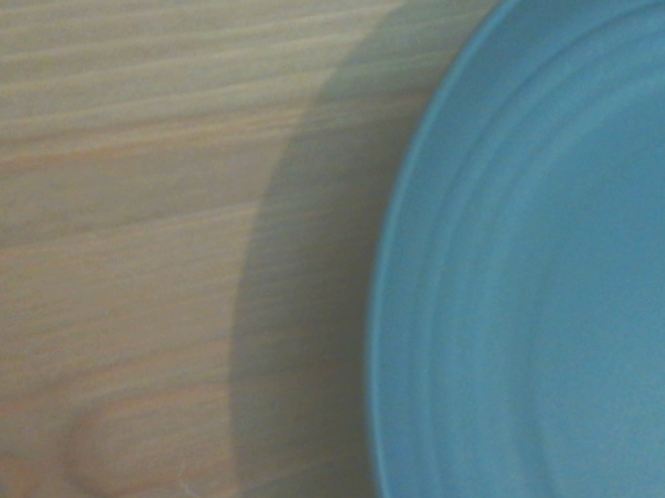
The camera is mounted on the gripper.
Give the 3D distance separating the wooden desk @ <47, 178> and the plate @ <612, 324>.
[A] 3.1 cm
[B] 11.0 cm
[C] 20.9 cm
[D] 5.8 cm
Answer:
[B]
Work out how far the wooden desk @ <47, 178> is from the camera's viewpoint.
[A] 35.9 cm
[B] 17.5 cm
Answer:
[B]
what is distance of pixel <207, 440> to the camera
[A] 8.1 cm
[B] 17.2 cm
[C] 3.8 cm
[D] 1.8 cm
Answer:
[B]
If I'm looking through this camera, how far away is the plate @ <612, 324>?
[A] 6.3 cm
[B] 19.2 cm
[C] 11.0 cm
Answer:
[B]
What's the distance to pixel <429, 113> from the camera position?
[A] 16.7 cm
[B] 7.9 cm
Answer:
[A]
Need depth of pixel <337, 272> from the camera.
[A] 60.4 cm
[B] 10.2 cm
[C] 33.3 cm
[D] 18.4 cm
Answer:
[D]
